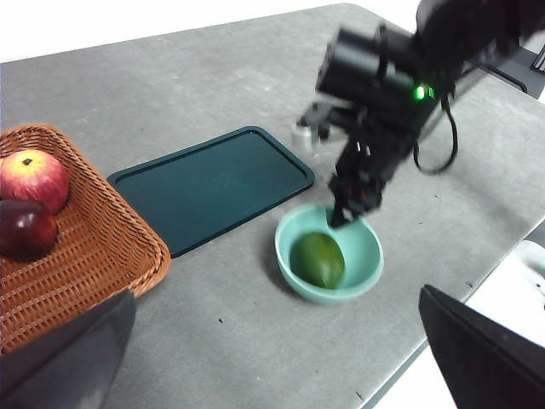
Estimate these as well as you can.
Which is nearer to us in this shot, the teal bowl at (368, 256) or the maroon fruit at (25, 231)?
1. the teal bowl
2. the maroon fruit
2.
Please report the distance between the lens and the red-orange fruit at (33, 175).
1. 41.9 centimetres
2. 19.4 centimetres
1.
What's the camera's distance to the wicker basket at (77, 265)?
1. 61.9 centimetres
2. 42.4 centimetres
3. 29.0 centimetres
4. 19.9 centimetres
2.
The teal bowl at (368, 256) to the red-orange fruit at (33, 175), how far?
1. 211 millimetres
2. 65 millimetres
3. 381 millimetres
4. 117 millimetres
3.
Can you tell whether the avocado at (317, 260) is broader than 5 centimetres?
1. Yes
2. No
1.
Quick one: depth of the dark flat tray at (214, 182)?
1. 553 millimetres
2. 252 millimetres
1.
